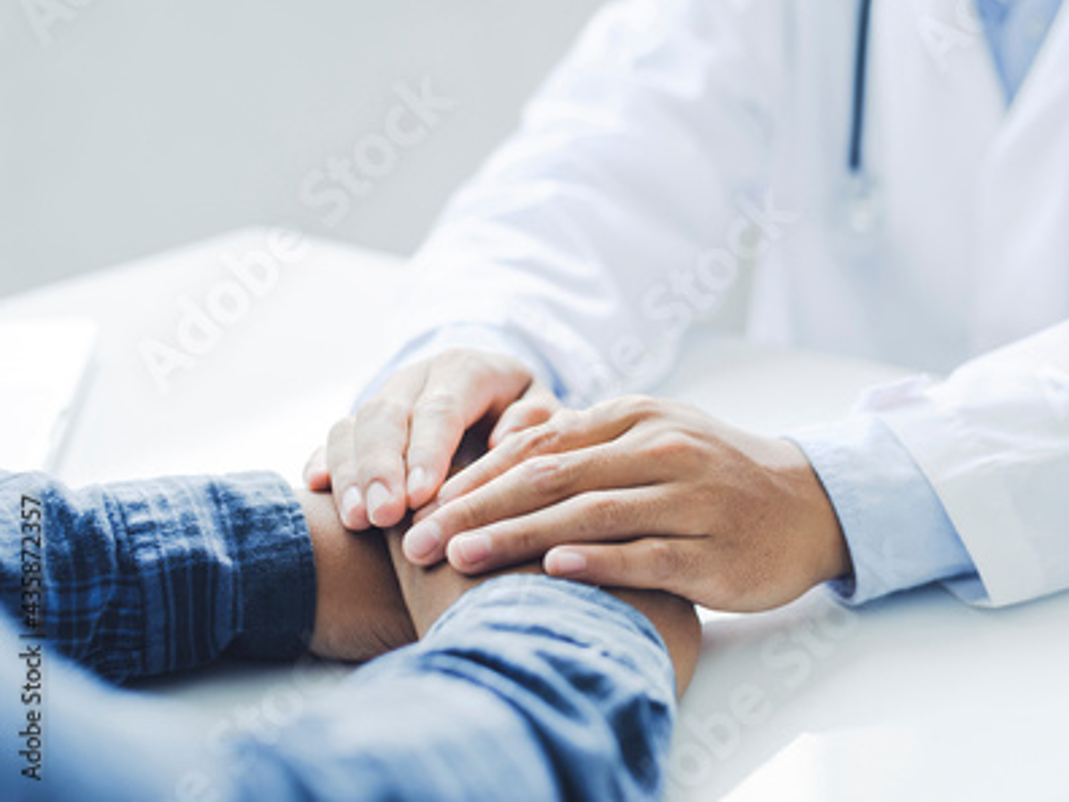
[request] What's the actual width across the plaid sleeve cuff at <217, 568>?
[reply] Roughly 92mm.
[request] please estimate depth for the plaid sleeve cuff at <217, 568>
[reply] Roughly 753mm.
